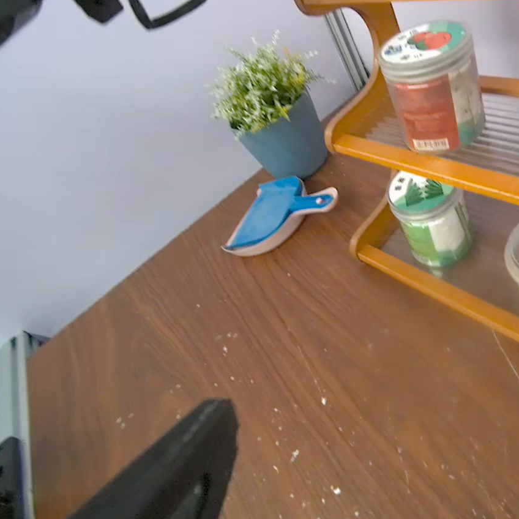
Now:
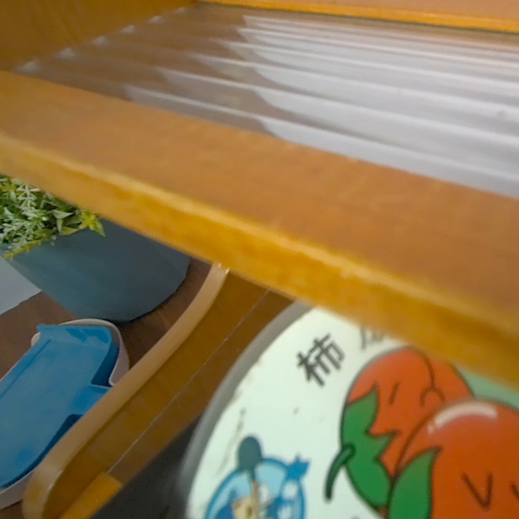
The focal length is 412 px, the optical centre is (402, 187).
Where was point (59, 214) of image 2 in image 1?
[269, 110]
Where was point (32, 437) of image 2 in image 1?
[272, 221]
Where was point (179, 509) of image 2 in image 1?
on the gripper
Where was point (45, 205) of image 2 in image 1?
[259, 111]
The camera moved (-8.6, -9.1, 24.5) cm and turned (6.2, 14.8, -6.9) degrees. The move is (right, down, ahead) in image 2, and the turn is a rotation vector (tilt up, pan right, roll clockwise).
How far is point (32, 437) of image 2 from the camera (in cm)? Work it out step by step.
In image 1: (272, 221)
Lens distortion: small, but non-square pixels can throw off triangulation
Depth by eye ≈ 29.8 cm
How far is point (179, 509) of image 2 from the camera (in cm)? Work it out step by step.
In image 1: it moves with the camera, so can't triangulate
Depth by eye ≈ 6.0 cm
